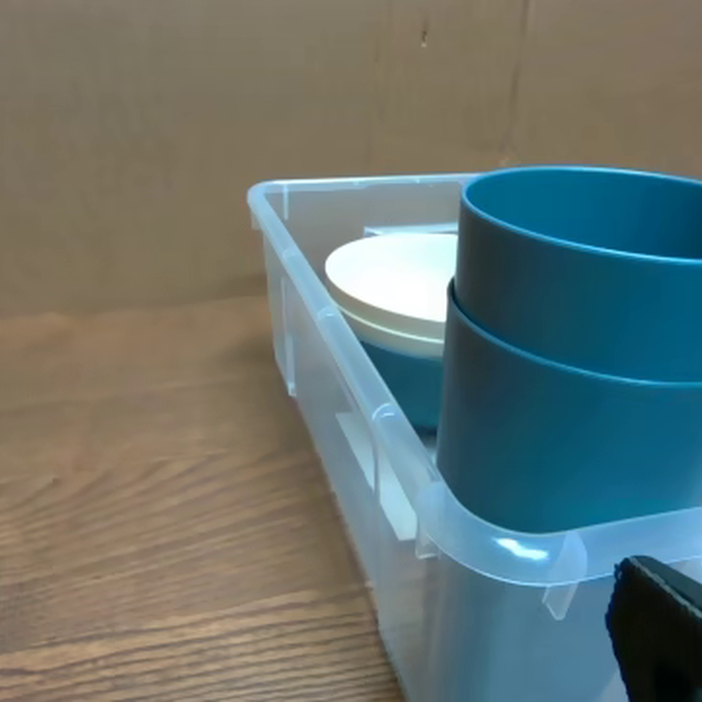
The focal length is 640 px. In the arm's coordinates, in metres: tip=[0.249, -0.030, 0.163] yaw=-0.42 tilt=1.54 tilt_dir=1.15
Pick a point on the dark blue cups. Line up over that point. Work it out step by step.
Dark blue cups: pixel (615, 342)
Where the gripper would land: below the image
Gap right in the image ≈ 0.073 m
Gap up in the image ≈ 0.062 m
Image right, in the arm's axes = (cos(yaw), sin(yaw)) = (cos(-0.42), sin(-0.42)) = (0.913, -0.408)
Image up, in the arm's axes = (-sin(yaw), cos(yaw)) = (0.408, 0.913)
Move = gap right · image right + gap up · image up = 0.073 · (0.913, -0.408) + 0.062 · (0.408, 0.913) = (0.092, 0.027) m
Target = tip + move = (0.249, -0.030) + (0.092, 0.027) = (0.341, -0.003) m
Distance to move = √(0.092² + 0.027²) = 0.096 m
Already lined up (within 0.02 m)? 0.096 ≥ 0.02, so no
